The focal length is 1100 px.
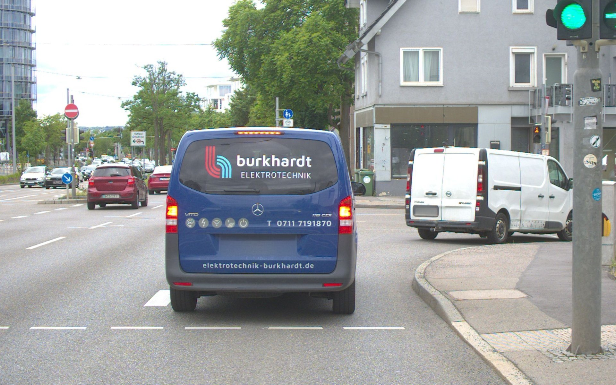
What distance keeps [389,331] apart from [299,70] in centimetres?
4820

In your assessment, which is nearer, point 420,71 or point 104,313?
point 104,313

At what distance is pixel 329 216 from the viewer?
9.94 meters

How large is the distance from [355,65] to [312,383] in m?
51.0

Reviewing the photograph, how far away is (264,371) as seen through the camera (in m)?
8.22

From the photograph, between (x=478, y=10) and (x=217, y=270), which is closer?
(x=217, y=270)

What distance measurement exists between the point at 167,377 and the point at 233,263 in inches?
83.9

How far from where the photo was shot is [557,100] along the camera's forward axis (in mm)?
37126

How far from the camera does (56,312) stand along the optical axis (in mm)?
11302

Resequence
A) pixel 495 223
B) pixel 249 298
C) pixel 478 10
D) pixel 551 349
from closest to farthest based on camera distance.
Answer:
pixel 551 349
pixel 249 298
pixel 495 223
pixel 478 10

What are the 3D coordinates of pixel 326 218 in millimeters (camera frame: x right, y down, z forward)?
(185, 267, 9944)

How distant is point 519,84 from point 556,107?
668 centimetres

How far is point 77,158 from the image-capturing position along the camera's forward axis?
42.2 meters

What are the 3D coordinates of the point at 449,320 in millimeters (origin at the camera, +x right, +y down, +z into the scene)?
(1416, 1294, 10892)

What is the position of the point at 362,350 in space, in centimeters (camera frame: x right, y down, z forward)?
(47, 136, 927)

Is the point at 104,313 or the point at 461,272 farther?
the point at 461,272

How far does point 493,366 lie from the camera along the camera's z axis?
853cm

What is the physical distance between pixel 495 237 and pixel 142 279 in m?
9.30

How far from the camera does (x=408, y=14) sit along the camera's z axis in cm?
4337

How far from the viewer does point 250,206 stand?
996 centimetres

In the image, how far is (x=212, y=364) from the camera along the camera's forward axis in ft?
27.8

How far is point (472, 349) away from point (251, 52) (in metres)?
53.9

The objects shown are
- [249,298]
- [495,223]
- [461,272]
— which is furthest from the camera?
[495,223]
